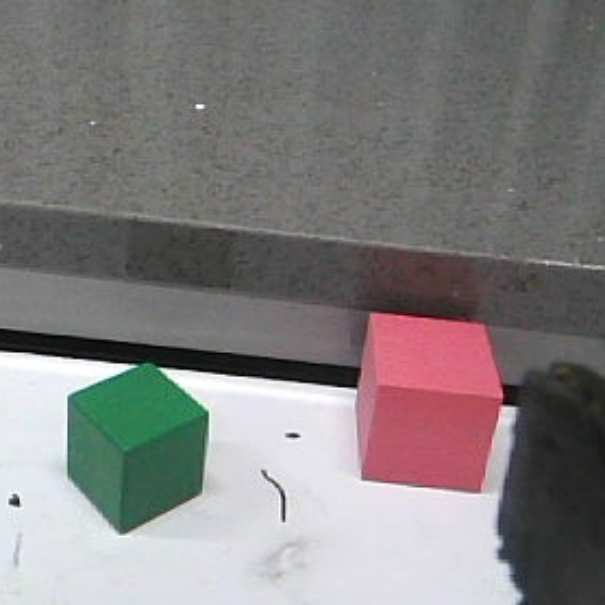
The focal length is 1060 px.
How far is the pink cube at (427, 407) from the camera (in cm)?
52.7
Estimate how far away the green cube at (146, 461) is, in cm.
48.5
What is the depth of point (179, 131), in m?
0.652
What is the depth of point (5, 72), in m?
0.713
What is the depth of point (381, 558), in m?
0.489
